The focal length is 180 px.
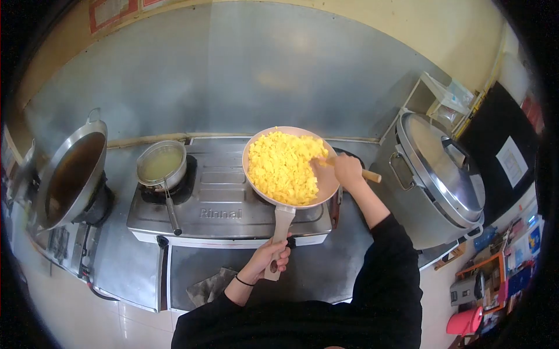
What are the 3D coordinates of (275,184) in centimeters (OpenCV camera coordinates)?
(0.1, 3.2, 51.3)

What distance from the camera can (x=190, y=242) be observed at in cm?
50.8

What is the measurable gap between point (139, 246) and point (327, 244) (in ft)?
2.34

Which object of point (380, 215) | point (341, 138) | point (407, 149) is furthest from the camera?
point (341, 138)

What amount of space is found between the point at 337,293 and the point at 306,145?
0.53 m

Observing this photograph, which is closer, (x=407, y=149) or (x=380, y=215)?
(x=380, y=215)

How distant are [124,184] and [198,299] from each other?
0.65m

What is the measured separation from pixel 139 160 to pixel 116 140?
55.3 cm

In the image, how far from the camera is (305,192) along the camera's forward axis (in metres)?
0.54

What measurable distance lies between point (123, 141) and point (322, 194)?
108.0cm

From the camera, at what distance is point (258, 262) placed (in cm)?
33.7

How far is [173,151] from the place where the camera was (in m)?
0.57

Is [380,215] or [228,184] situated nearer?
[380,215]

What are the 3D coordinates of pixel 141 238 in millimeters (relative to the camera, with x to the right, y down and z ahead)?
(-469, 228, 469)

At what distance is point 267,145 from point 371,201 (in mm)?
354

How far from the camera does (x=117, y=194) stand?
61.5 cm

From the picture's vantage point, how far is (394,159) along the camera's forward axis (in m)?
0.42

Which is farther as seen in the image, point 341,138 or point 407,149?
point 341,138

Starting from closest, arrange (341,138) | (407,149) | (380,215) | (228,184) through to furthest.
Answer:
(380,215) → (407,149) → (228,184) → (341,138)

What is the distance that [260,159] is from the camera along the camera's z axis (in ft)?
1.79

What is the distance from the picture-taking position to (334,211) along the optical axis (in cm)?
63.1

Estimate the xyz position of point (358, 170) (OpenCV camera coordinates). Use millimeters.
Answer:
(199, -7, 404)

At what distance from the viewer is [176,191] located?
1.812ft
